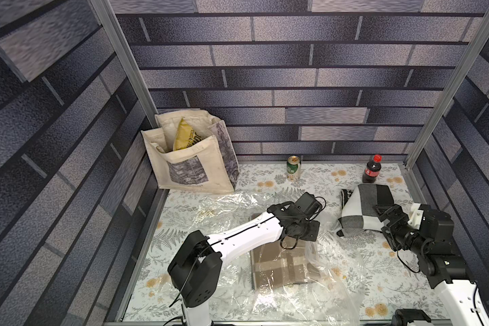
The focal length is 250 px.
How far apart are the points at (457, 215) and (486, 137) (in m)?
0.304
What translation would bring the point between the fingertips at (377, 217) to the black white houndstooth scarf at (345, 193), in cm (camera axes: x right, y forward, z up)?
-2.9, 27.8, 6.5
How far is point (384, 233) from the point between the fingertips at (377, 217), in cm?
5.6
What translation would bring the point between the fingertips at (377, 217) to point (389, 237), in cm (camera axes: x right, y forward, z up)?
0.4, -7.6, -4.9
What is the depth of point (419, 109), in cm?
105.2
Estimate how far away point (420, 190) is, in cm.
118.9
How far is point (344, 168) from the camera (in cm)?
122.3
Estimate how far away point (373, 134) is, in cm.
115.2
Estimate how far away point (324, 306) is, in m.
0.815
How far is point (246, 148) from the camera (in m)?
1.214
